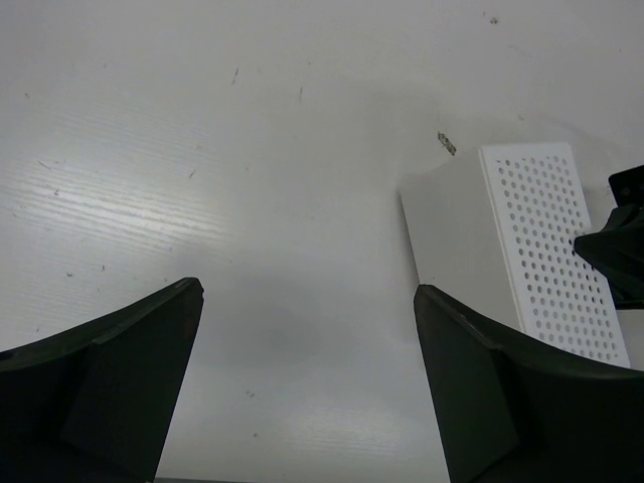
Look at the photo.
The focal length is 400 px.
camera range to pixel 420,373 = 43.3 cm.
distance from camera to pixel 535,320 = 29.0 cm.
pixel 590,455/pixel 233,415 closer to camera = Pixel 590,455.
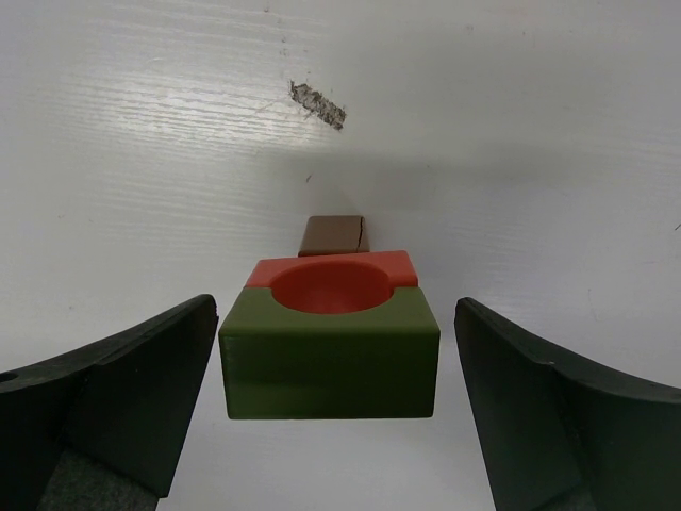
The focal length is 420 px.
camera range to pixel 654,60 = 20.0 cm.
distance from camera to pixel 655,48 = 19.8 cm.
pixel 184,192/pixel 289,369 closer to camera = Pixel 289,369.
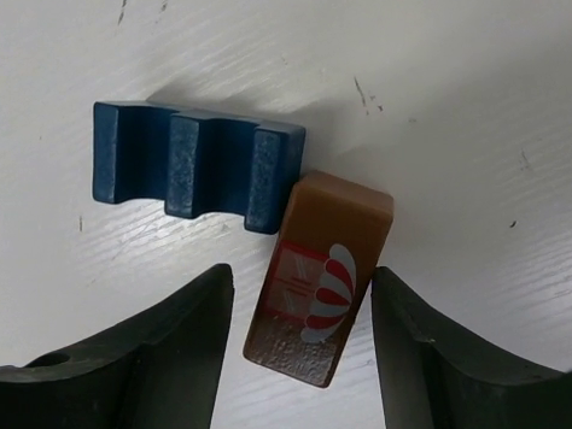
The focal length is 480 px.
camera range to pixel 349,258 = 13.3 cm.
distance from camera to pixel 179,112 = 14.9 cm.
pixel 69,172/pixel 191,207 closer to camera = Pixel 191,207.
